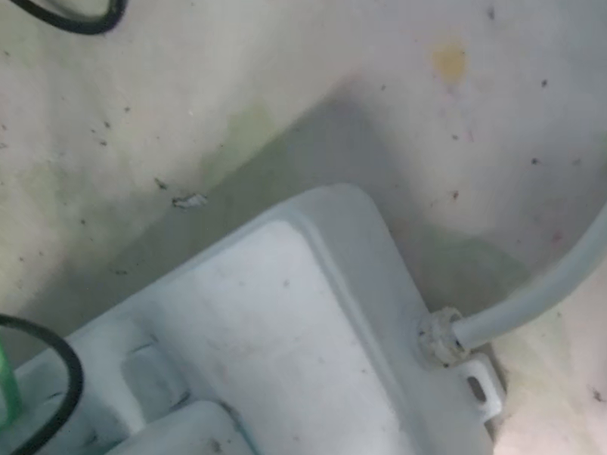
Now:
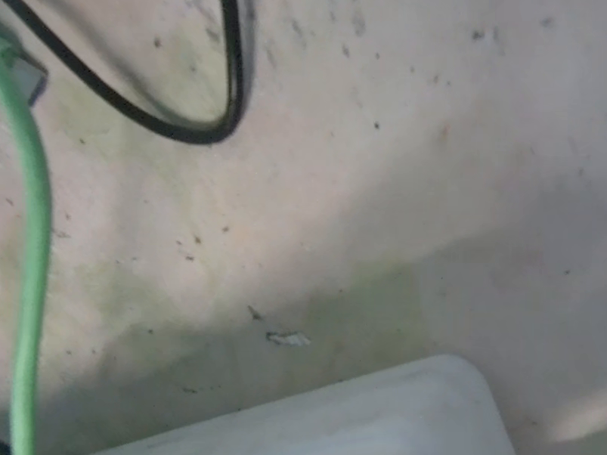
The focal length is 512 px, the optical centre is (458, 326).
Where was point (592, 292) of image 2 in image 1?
[404, 102]
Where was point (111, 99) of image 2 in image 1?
[23, 5]
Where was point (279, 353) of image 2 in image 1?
[185, 217]
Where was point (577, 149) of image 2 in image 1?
out of view
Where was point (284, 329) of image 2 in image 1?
[185, 193]
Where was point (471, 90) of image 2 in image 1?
out of view
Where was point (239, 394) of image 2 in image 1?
[161, 266]
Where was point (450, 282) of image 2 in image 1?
[302, 118]
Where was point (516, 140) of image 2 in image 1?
out of view
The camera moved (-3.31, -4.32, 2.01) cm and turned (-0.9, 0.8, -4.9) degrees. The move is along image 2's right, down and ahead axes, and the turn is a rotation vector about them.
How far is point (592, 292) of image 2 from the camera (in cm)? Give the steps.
Match in image 1: (404, 102)
Lens distortion: small, but non-square pixels can throw off triangulation
Estimated depth ~ 9.1 cm
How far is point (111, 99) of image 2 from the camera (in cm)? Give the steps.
Match in image 1: (23, 5)
Lens distortion: small, but non-square pixels can throw off triangulation
Estimated depth ~ 10.8 cm
